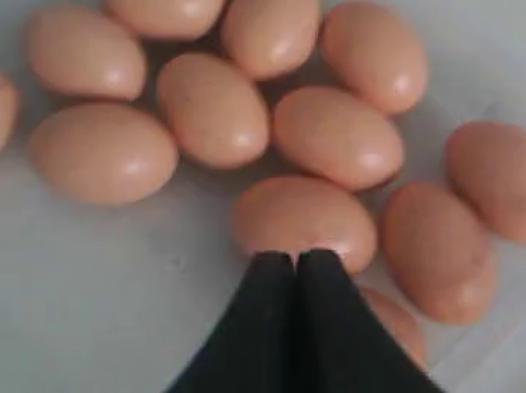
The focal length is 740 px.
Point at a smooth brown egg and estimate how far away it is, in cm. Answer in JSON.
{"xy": [291, 213], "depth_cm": 28.6}
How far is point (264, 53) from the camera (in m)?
0.319
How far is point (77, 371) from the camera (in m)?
0.300
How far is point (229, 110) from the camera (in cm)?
30.1
